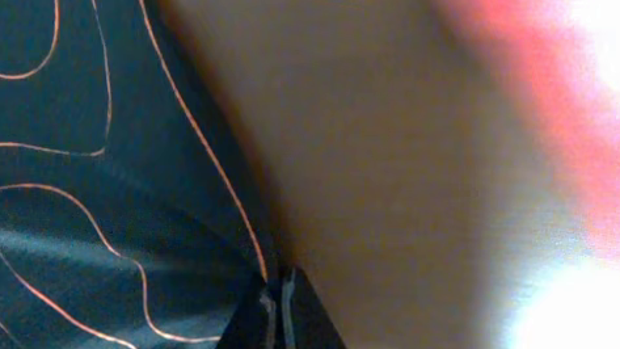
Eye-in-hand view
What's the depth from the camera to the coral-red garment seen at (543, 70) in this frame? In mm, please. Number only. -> 82
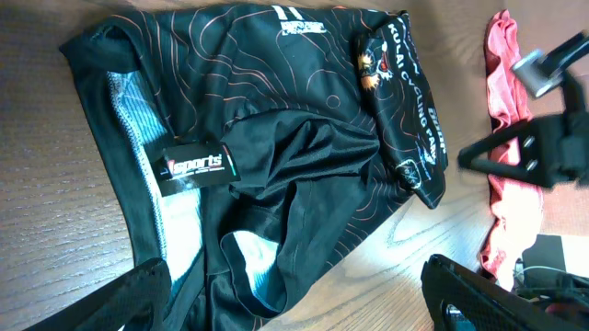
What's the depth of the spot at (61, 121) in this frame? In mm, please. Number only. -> 163
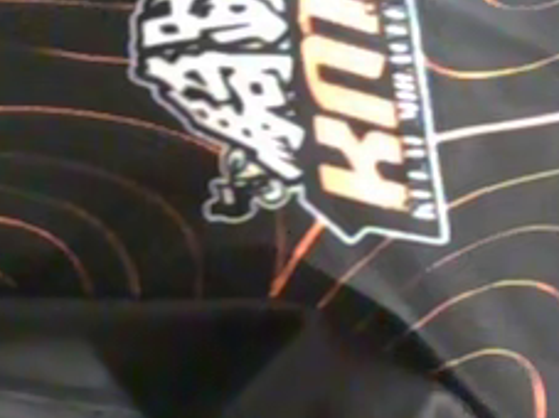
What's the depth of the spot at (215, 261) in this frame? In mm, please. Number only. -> 154
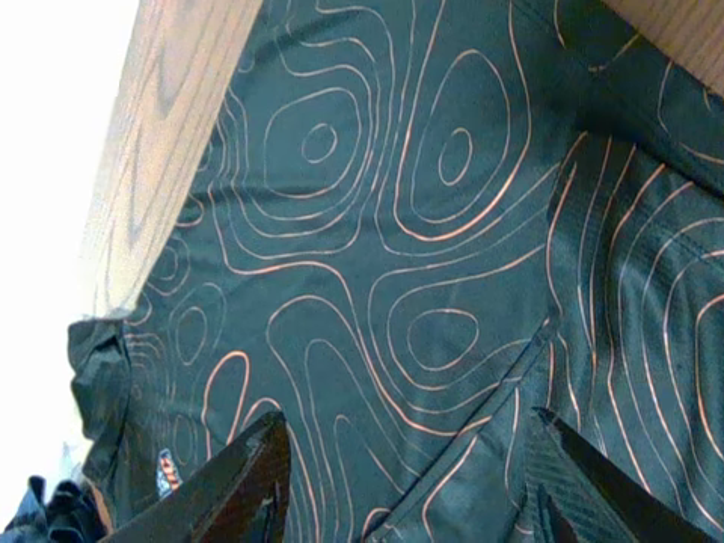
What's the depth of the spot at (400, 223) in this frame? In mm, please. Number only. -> 245
